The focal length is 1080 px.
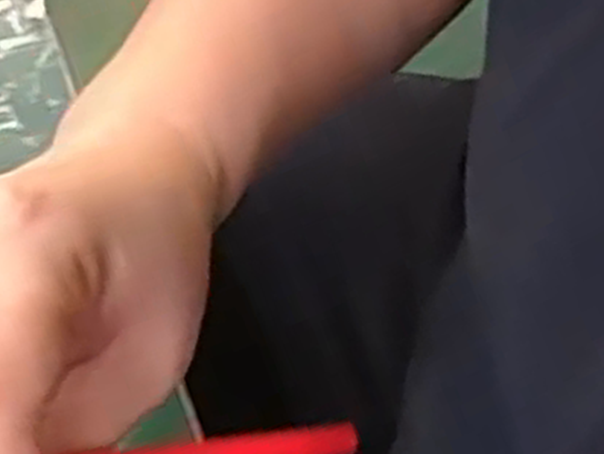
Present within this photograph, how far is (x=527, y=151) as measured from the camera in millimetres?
249

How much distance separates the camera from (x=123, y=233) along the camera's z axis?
23.7cm

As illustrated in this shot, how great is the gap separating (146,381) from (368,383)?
223 millimetres

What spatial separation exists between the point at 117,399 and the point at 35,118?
185 millimetres

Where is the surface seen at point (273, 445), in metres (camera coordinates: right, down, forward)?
(-0.008, 0.059, 0.287)

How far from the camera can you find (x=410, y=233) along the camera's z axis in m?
0.496

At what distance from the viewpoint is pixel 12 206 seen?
0.724 feet

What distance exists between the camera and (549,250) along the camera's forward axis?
0.766ft

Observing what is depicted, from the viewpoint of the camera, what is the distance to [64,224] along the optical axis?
8.80 inches

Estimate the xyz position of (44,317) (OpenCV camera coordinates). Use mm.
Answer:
(-48, 17, 206)

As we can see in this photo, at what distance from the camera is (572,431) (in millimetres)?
230

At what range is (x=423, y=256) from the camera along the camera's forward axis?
495mm

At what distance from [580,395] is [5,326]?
4.62 inches

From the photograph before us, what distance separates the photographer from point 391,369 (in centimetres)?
46.6

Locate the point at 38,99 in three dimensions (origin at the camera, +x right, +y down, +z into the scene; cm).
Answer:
(-9.7, -4.6, 40.9)
